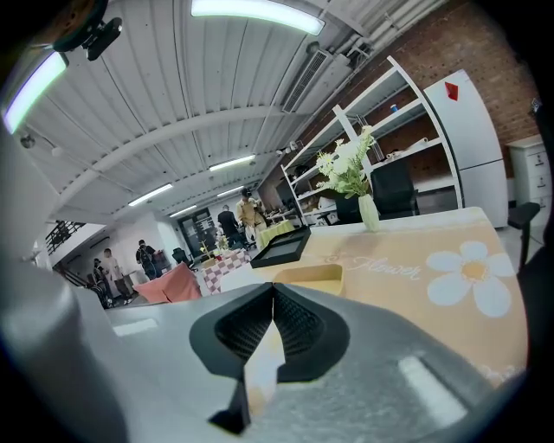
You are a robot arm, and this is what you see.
Judging from the image, how far is the container at (311, 279) from point (180, 207)? Reply in plain English.

The container at (311, 279) and point (180, 207) are 5.31 m apart.

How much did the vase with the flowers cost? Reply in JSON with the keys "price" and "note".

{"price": null, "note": "The price can't be told from the photo."}

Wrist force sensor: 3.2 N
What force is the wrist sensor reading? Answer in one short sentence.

The wrist force sensor reads 3.2 N.

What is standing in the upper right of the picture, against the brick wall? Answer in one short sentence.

It is a tall white refrigerator or cabinet with a red decoration on its door.

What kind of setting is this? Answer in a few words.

A large indoor workspace with people

Please compare the container at (311, 279) and point (180, 207) and say which is nearer to the camera. Reply in plain English.

Out of the container at (311, 279) and point (180, 207), closest to the camera is the container at (311, 279).

How far away does point (366, 197) sit from the point where this was shot? Reply in plain English.

Point (366, 197) sits 0.36 m from the camera.

So how far is point (247, 232) from point (216, 118)? Reply in plain English.

Measured in 3D, the distance from point (247, 232) to point (216, 118) is 2.17 m.

